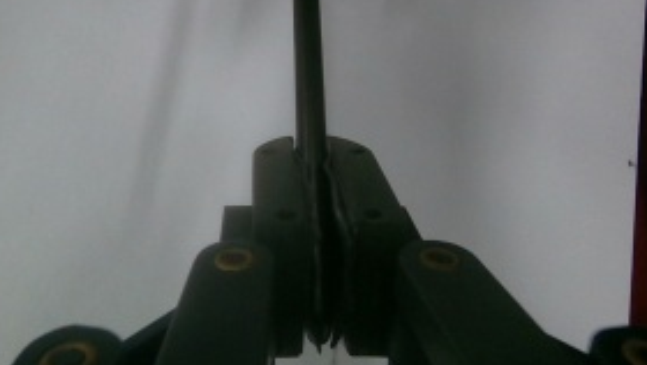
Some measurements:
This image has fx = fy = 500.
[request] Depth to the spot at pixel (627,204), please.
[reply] 177 mm.
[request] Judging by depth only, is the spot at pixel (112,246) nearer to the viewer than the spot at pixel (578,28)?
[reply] Yes.
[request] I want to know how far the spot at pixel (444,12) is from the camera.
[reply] 177 mm.
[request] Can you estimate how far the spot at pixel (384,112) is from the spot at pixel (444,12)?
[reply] 45 mm.
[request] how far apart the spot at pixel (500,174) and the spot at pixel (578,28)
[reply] 66 mm.
